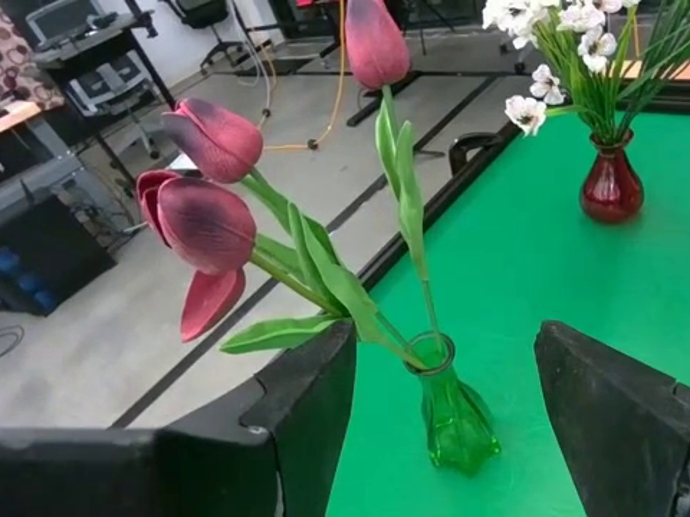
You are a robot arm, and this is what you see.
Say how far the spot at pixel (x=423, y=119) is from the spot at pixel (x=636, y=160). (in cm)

218.7 cm

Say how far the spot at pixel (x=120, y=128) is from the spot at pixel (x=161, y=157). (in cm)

57.6 cm

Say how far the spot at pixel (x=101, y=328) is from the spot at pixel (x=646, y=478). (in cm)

241.7 cm

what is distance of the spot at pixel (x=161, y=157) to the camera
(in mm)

3191 mm

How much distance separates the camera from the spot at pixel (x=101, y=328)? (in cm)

218.2 cm

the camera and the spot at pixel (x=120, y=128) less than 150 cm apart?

no

